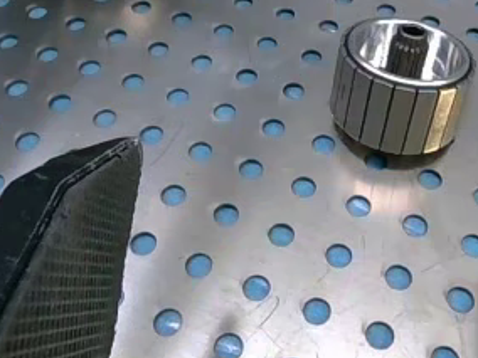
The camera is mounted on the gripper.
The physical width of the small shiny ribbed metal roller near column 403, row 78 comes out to 33 millimeters.
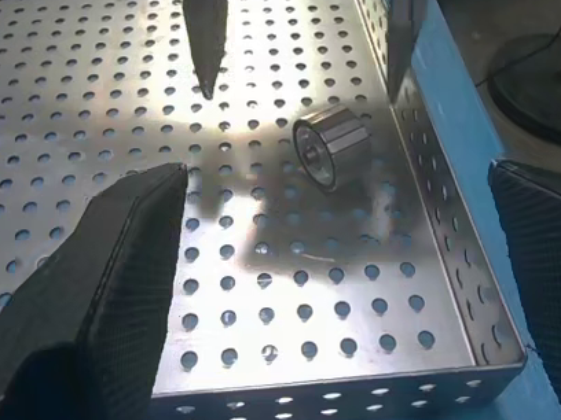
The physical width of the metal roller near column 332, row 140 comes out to 33 millimeters.
